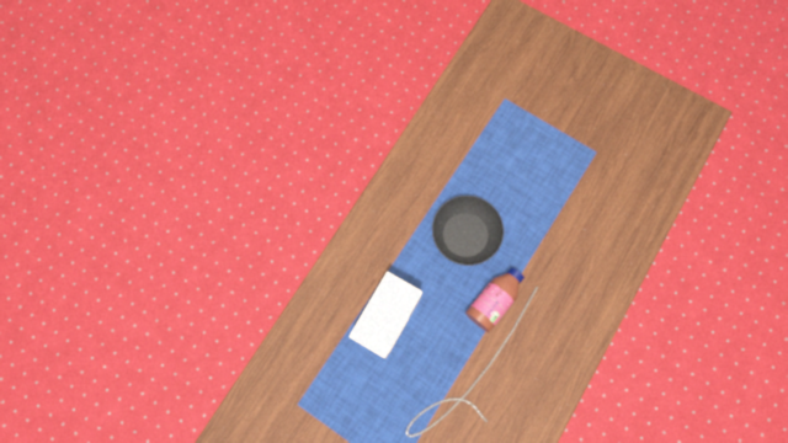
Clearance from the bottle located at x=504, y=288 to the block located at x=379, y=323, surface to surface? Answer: 8.2 cm
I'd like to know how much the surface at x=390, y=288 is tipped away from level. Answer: 0 degrees
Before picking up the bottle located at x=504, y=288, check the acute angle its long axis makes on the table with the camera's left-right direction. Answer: 49 degrees
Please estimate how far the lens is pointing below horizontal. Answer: 76 degrees
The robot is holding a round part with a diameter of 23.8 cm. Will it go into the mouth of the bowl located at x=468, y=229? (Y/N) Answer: N
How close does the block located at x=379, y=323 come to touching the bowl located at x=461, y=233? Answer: 8.2 cm
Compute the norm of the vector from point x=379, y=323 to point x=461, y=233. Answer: 24.5 cm
